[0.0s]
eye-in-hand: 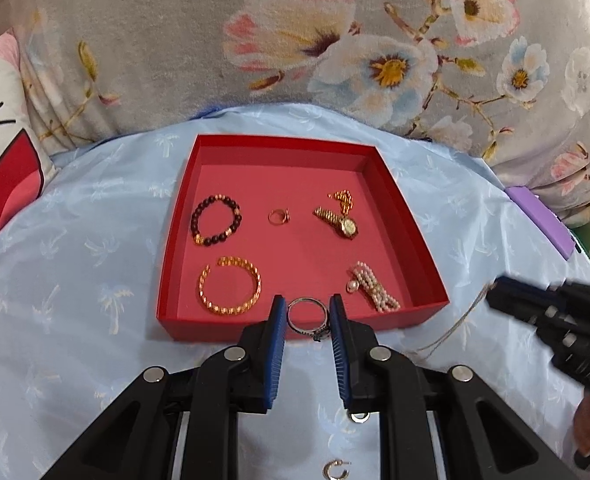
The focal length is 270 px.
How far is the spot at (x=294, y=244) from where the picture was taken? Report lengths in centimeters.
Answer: 28.7
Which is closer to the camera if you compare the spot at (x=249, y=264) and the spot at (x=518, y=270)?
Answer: spot at (x=249, y=264)
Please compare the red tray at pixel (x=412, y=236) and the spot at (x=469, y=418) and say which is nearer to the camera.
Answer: spot at (x=469, y=418)
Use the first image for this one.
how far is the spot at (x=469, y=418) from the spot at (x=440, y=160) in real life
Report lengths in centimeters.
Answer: 48.7
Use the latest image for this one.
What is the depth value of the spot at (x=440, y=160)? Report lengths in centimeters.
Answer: 43.1
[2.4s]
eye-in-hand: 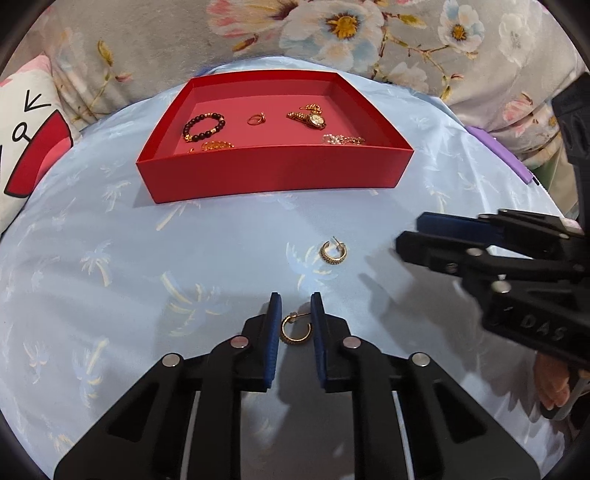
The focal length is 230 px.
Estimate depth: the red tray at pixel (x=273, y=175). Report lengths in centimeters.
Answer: 17.9
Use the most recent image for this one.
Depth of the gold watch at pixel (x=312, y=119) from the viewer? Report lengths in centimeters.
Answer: 26.0
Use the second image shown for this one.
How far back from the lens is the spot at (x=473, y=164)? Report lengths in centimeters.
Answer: 29.4
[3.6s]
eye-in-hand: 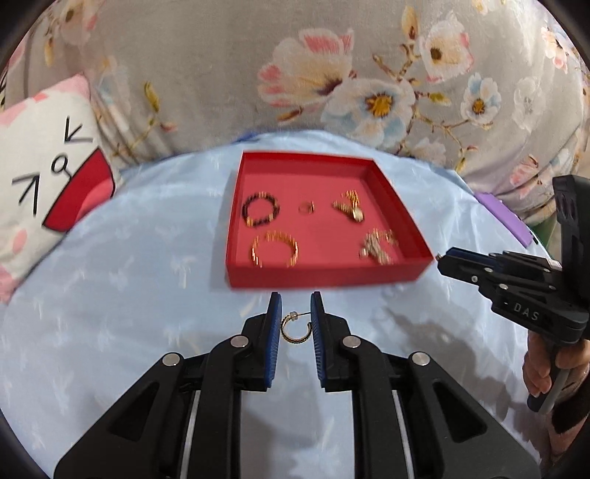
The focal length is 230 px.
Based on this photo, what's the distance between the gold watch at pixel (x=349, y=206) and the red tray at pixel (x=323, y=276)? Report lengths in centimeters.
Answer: 17.4
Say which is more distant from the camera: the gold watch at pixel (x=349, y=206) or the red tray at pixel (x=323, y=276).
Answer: gold watch
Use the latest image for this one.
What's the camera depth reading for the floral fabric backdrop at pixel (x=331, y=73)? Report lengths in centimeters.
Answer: 34.9
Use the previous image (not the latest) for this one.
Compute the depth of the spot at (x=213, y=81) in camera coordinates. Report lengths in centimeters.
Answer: 28.0
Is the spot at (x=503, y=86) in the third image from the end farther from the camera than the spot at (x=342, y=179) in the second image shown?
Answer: Yep
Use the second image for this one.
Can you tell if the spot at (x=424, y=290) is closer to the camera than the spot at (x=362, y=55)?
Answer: Yep
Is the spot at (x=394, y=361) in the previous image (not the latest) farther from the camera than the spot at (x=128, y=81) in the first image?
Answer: Nope
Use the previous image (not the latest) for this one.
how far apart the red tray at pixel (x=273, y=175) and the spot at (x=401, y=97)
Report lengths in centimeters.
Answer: 38.3
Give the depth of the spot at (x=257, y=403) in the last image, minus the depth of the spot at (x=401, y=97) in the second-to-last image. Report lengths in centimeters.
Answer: -21.2
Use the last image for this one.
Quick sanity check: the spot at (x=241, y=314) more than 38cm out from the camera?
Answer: Nope
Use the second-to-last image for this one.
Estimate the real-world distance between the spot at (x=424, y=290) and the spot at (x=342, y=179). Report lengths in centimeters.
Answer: 11.6
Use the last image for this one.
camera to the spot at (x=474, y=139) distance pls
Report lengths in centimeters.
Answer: 45.5
